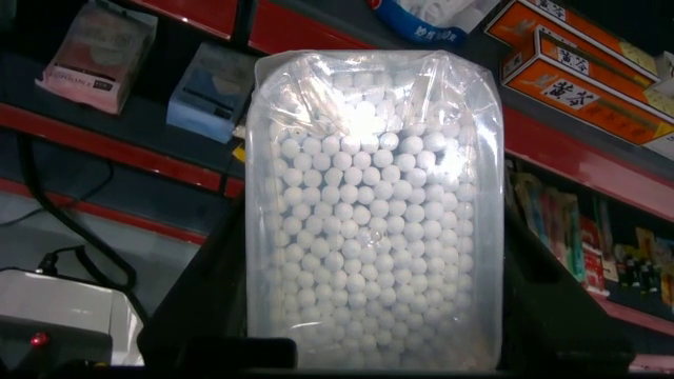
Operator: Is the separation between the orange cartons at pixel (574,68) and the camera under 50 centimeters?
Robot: yes
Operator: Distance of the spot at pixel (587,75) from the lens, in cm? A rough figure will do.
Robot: 31 centimeters
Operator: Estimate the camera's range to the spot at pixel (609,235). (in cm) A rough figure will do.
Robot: 93 centimeters
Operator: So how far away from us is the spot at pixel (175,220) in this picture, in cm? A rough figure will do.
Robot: 100 centimeters
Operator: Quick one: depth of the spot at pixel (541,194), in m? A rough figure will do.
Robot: 0.87 meters
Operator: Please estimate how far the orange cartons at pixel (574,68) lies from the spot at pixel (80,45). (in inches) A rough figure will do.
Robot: 30 inches
